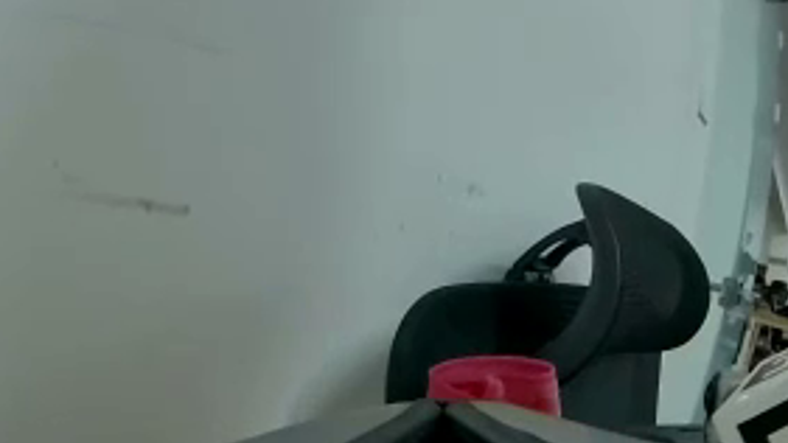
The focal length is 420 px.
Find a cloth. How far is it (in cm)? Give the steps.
Position in the image: (494, 382)
Edge pixels: (431, 372), (556, 388)
Size in the image = √((556 − 431)² + (388 − 372)²) = 126 px
Actual size ≈ 6.4 cm
Depth = focal length × actual size / size in the image = 420 × 6.4 / 126 = 21.3 cm
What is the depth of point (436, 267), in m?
0.385
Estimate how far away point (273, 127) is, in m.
0.271
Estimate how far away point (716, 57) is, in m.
0.999
